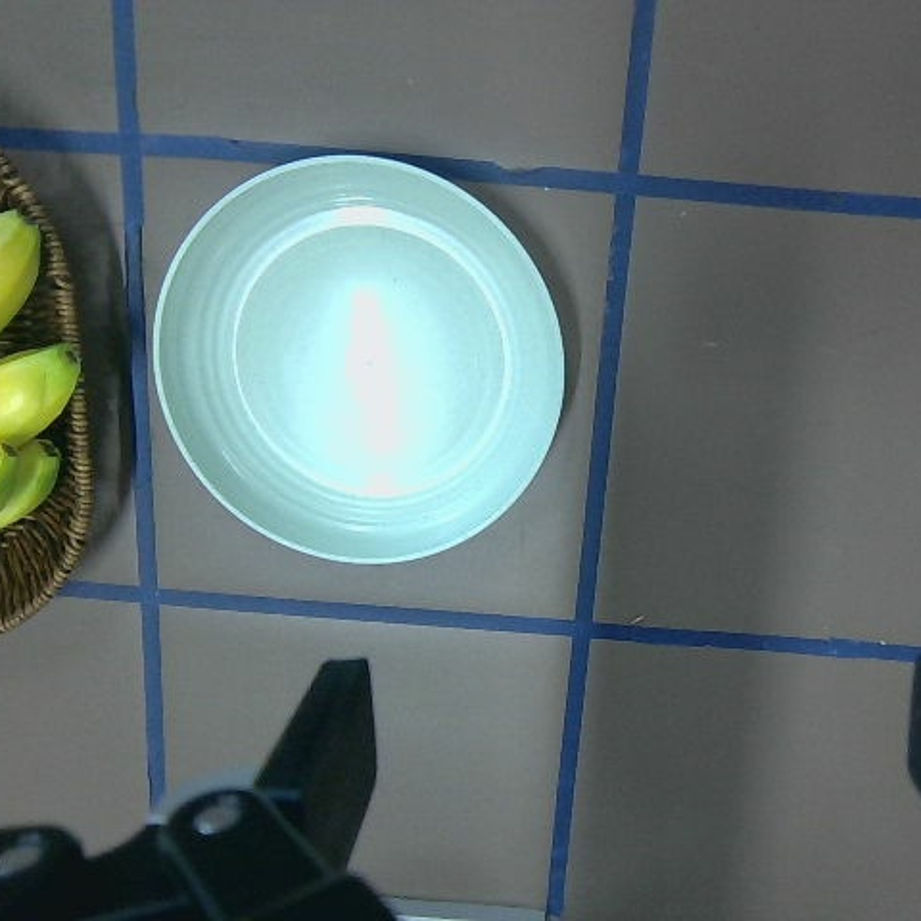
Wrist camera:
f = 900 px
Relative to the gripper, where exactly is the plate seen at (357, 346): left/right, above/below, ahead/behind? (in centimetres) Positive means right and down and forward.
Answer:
-12.6, -3.3, 29.5
